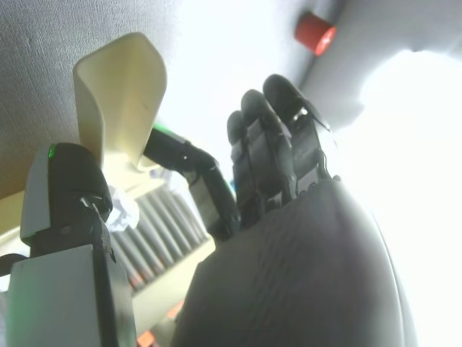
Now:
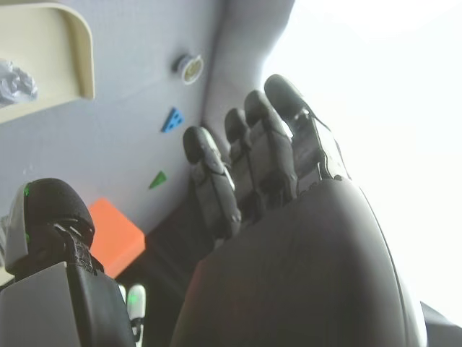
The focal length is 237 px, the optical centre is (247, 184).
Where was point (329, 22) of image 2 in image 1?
[392, 131]
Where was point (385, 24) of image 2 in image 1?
[448, 141]
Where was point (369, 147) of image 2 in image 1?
[420, 235]
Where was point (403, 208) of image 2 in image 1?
[452, 295]
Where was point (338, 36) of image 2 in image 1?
[399, 142]
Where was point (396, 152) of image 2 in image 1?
[448, 243]
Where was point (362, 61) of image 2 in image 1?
[420, 165]
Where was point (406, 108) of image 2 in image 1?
out of view
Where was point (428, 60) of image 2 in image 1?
out of view
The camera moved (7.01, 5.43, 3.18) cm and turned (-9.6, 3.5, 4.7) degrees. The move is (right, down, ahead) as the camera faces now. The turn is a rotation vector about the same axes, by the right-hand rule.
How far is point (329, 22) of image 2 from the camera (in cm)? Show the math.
In image 1: (392, 131)
Lens distortion: small
With the camera's turn undone = (392, 131) rotated by (9.6, -3.5, -4.7) degrees = (374, 78)
Shift in y = 78 - 22 = 56 px
Pixels from centre = 78 - 184 = -106 px
Depth = (focal length × move down - pixels from centre × move ahead) / shift = (237 × 5.43 - (-106) × 3.18) / 56 = (1286.91 - (-337.08)) / 56 = 1623.99 / 56 = 29.0 cm
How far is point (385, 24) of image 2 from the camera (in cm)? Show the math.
In image 1: (448, 141)
Lens distortion: small
With the camera's turn undone = (448, 141) rotated by (9.6, -3.5, -4.7) degrees = (428, 85)
Shift in y = 85 - 24 = 61 px
Pixels from centre = 85 - 184 = -99 px
Depth = (focal length × move down - pixels from centre × move ahead) / shift = (237 × 5.43 - (-99) × 3.18) / 61 = (1286.91 - (-314.82)) / 61 = 1601.73 / 61 = 26.3 cm
